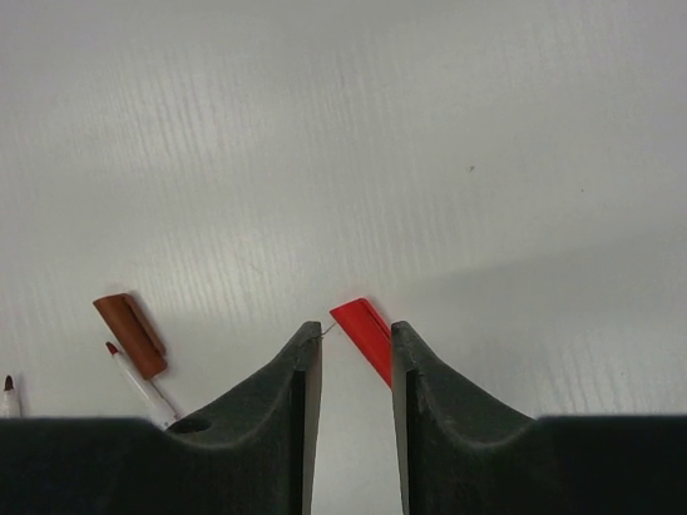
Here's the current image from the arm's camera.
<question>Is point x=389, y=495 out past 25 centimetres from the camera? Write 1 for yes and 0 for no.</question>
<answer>0</answer>
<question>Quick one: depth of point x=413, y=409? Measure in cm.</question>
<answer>8.5</answer>
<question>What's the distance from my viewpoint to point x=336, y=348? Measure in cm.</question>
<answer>20.3</answer>
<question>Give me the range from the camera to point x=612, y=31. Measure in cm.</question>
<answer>17.3</answer>
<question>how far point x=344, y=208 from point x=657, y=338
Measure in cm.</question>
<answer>12.8</answer>
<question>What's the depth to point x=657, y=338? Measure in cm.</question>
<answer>17.6</answer>
